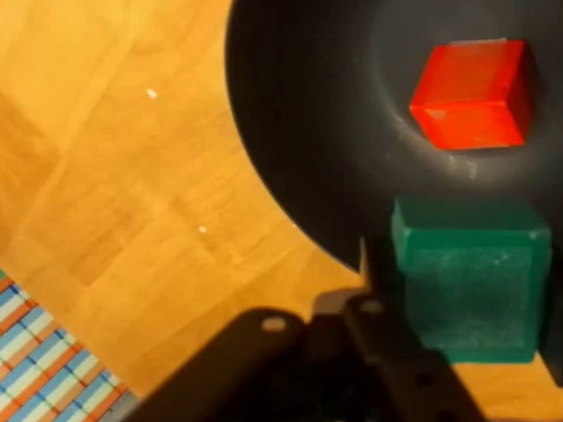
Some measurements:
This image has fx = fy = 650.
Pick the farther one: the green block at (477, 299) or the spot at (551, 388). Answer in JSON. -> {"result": "spot at (551, 388)"}
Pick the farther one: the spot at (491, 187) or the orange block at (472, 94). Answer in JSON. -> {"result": "spot at (491, 187)"}
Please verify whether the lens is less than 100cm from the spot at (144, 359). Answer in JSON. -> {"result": true}
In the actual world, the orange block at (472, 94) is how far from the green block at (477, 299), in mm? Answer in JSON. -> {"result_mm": 129}
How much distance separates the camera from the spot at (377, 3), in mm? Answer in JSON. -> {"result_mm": 280}
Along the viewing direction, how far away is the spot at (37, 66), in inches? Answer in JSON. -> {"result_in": 17.6}
